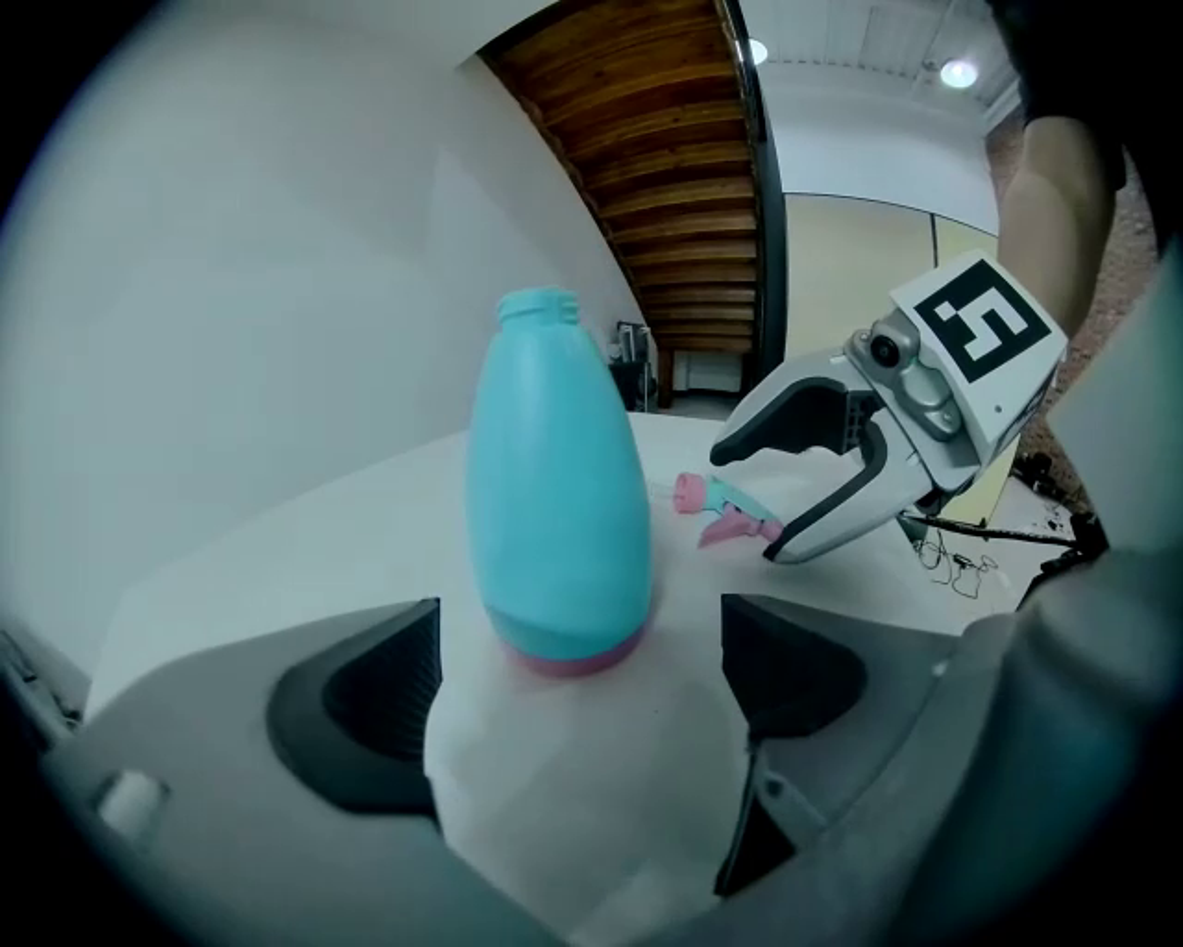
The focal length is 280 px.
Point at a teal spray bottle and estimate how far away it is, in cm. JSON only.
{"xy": [553, 498], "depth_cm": 8.7}
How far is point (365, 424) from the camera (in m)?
0.841
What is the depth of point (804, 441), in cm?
17.5
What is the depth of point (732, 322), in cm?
250.9
